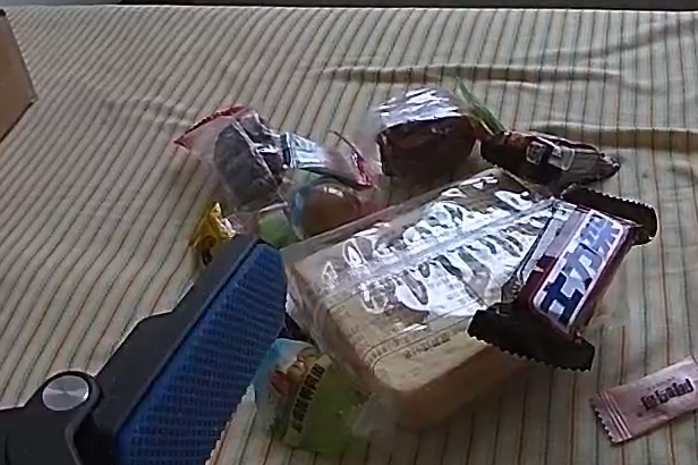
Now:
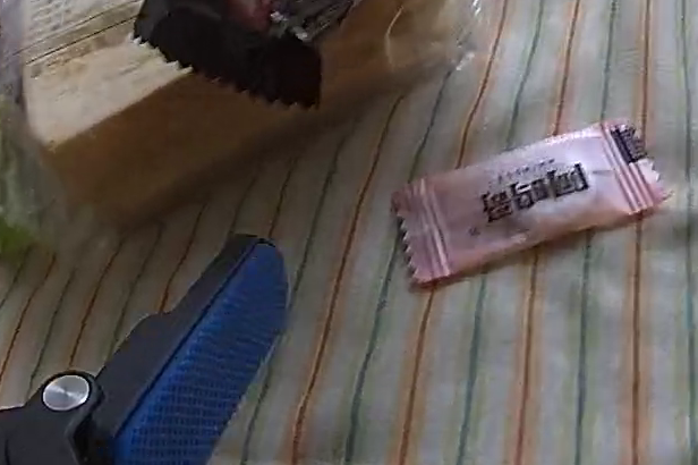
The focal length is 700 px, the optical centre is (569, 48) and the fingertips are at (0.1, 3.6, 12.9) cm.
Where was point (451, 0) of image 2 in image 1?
[606, 292]
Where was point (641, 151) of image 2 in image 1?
out of view
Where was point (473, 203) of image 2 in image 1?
[636, 402]
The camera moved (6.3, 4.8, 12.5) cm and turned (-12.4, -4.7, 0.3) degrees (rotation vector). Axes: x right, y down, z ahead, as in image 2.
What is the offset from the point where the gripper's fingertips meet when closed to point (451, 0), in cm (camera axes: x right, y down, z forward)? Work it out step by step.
Match in image 1: (606, 292)
Lens distortion: small
With the camera's turn undone = (606, 292) rotated by (12.4, 4.7, -0.3) degrees = (662, 132)
Disparity in x = 662 - 451 = 211 px
Pixels from centre = 662 - 569 = 93 px
Depth = (focal length * move right - pixels from centre * move ahead) / disparity = (700 * 6.3 - 93 * 12.5) / 211 = (4410 - 1162.5) / 211 = 3247.5 / 211 = 15.4 cm
Right of the camera = (x - centre x) * depth / focal length = (451 - 569) * 15.4 / 700 = -2.6 cm
Down from the camera = (y - centre y) * depth / focal length = (0 - 48) * 15.4 / 700 = -1.1 cm
From the fingertips = (right, down, depth) - fingertips = (-2.6, -1.1, 15.4) - (0.1, 3.6, 12.9) = (-2.7, -4.7, 2.5) cm
Between the fingers? no
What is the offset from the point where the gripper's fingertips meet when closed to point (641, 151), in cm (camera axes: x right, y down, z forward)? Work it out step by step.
Match in image 1: out of view, so can't triangulate
Depth ≈ 13.7 cm
Right of the camera = (x - centre x) * depth / focal length = (641 - 569) * 13.7 / 700 = 1.4 cm
Down from the camera = (y - centre y) * depth / focal length = (151 - 48) * 13.7 / 700 = 2.0 cm
From the fingertips = (right, down, depth) - fingertips = (1.4, 2.0, 13.7) - (0.1, 3.6, 12.9) = (1.3, -1.6, 0.8) cm
Between the fingers? maybe
